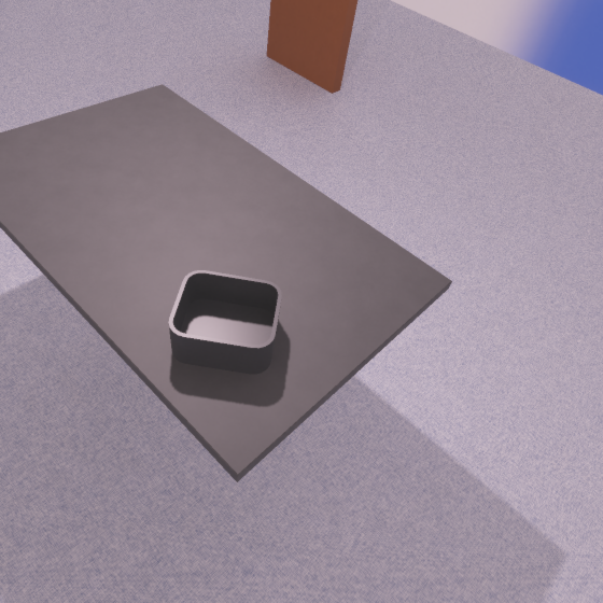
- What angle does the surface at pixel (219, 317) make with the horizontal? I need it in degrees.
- 0°.
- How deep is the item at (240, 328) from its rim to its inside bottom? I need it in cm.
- 7.6 cm.
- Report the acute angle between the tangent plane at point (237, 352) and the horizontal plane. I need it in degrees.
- 90°.
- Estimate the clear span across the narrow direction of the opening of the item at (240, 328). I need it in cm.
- 14.6 cm.
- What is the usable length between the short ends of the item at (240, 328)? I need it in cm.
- 17.2 cm.
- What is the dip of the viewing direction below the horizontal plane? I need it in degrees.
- 49°.
